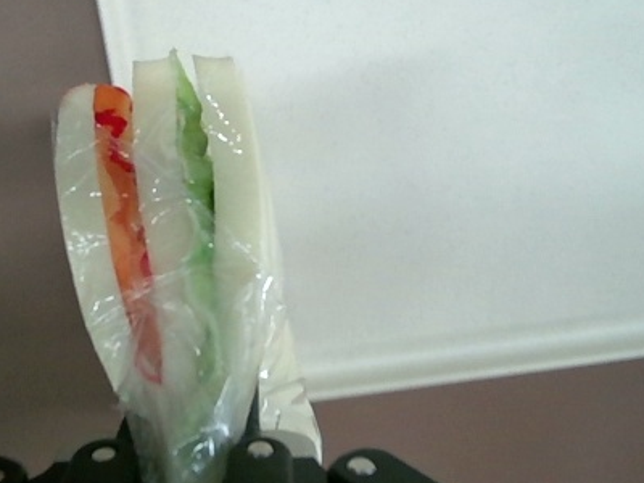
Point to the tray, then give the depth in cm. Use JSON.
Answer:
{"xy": [504, 89], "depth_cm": 27.3}

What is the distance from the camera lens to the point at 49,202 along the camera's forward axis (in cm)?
27.0

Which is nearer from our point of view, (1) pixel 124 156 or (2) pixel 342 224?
(1) pixel 124 156

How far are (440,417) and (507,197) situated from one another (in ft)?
0.39

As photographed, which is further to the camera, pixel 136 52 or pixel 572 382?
pixel 572 382

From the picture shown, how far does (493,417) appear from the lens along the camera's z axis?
33.4 centimetres

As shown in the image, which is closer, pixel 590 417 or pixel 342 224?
pixel 342 224

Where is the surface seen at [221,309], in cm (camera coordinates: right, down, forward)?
(-2.2, 1.5, 13.9)

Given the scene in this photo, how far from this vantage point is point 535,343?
1.048 feet

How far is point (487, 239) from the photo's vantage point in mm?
297

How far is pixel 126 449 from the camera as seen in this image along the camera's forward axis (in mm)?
119

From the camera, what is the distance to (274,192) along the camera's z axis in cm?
27.8

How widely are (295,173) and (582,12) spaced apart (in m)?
0.14

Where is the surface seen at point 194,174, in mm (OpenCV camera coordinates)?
(-33, -17, 156)

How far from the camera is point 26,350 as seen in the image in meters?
0.29

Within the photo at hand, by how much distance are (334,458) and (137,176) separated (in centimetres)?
22.8

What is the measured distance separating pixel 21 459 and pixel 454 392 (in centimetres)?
22.2

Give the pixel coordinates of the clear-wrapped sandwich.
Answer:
(168, 235)

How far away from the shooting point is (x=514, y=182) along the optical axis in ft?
0.95
